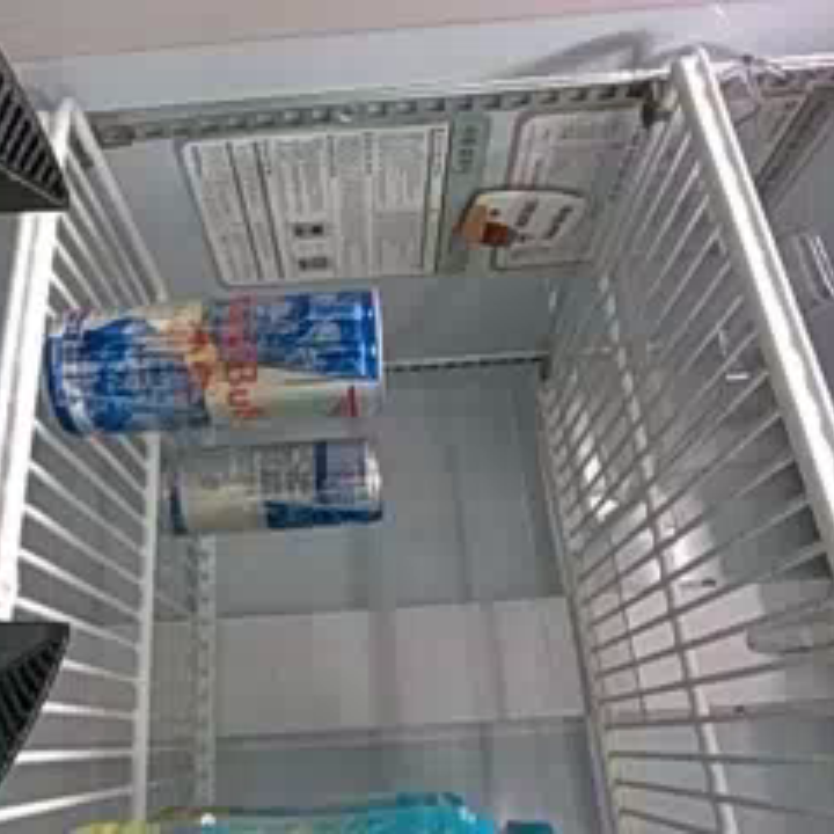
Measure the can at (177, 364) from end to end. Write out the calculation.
True size: about 12.9 cm
Endpoints: (46, 373), (378, 352)
Size in pixels = sqrt((378 - 46)^2 + (373 - 352)^2) = 333 px
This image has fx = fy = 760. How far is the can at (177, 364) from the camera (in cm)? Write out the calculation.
Depth = focal length * true size / size in pixels = 760 * 12.9 / 333 = 29.4 cm
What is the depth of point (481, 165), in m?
0.414
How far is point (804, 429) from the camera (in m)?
0.249
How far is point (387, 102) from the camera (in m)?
0.369
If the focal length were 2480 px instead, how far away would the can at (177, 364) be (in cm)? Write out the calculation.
Depth = focal length * true size / size in pixels = 2480 * 12.9 / 333 = 96.1 cm
